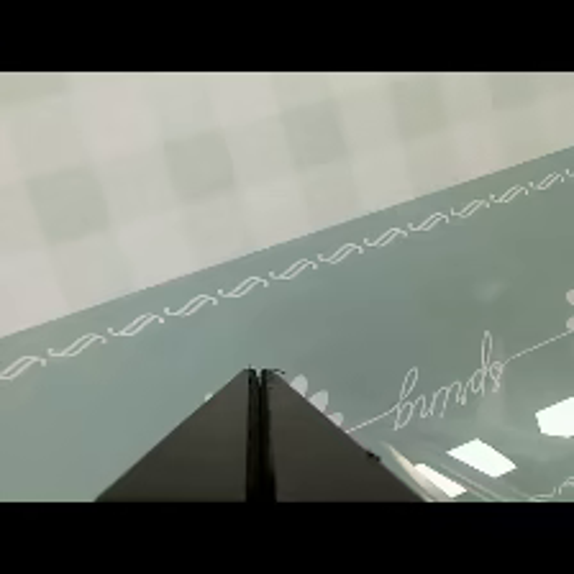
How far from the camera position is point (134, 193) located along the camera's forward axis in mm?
356

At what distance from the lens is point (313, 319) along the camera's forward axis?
1.301ft

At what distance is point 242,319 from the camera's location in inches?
15.01

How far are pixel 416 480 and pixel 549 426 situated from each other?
0.117 metres

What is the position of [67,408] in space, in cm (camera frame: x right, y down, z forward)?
(-11.4, 6.4, 35.1)

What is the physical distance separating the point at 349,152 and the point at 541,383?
0.226 metres

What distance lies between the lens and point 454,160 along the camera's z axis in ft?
1.385

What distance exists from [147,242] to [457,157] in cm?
22.0

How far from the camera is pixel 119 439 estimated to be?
36.2cm

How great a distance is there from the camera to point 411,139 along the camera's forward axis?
0.411 metres

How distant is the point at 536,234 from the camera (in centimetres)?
44.8

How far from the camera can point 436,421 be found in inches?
16.92

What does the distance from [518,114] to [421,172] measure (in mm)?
90

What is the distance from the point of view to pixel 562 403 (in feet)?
1.522

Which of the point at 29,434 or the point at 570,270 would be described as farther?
the point at 570,270

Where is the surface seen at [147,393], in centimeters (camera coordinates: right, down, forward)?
(-7.1, 5.7, 36.5)

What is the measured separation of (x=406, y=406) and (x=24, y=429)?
243 mm

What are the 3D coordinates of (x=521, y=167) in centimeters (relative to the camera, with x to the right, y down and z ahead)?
(18.2, -9.3, 44.0)

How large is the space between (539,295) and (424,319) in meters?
0.098
